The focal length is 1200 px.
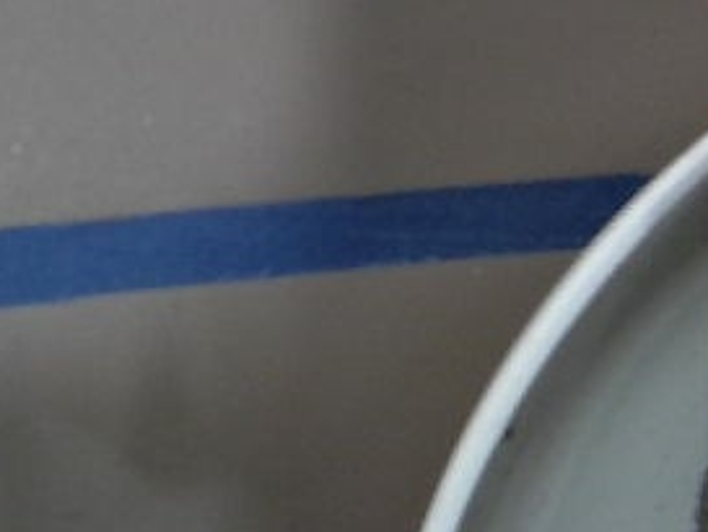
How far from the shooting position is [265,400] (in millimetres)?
164

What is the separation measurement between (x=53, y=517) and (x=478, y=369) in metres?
0.061

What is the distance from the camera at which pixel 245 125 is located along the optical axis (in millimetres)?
154

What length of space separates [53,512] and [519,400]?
0.209 feet

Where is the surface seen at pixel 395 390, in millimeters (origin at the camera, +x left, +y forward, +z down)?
(-6, 168, 17)

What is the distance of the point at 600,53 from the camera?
16.3 cm

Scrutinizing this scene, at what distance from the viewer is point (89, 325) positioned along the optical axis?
6.14 inches

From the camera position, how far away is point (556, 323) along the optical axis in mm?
149

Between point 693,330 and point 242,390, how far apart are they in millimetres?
61

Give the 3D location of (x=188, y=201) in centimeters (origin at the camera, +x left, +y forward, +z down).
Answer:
(2.2, 15.5, -0.8)

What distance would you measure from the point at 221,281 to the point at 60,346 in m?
0.023

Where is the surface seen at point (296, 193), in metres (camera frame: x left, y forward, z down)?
(0.008, 0.158, -0.010)

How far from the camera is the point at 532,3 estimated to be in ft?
0.522

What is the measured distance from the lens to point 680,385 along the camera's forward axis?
0.165 meters

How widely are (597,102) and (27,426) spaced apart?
0.088 metres

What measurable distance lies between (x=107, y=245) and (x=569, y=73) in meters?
0.066

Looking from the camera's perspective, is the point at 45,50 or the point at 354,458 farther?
the point at 354,458

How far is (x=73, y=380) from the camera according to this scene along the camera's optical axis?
15.7 cm

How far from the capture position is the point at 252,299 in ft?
0.525
